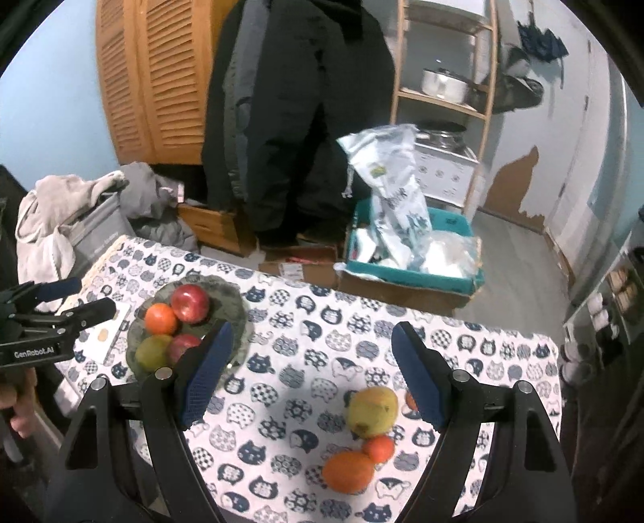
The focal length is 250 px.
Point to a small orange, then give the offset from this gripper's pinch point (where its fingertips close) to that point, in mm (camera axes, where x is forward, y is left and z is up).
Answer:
[380,448], offset (113, -88, -206)

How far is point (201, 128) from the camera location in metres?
0.674

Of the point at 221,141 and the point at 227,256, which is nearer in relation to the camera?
the point at 221,141

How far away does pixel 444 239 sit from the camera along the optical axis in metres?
0.532

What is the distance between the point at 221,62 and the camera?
48.1cm

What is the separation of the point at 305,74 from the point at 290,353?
577 millimetres

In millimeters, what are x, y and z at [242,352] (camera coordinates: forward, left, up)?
(375, 113, -150)

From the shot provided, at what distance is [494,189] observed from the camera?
125.7 centimetres

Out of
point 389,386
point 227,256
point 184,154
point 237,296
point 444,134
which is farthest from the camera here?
point 227,256

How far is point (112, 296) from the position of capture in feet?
1.488

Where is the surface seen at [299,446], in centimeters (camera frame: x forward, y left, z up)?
(27.2, 1.7, -25.7)

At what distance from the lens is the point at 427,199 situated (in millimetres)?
716

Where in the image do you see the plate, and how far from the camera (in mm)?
(237, 305), 445 mm

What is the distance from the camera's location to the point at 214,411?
0.979 ft

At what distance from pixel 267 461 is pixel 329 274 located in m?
0.625

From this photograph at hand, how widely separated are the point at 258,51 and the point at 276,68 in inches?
3.19

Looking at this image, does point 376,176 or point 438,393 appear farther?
point 376,176

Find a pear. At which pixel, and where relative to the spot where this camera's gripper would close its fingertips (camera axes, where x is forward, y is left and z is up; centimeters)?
(372,406), offset (14.0, -7.6, -14.9)

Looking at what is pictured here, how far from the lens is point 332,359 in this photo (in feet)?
1.218

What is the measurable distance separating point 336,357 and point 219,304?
0.240 m
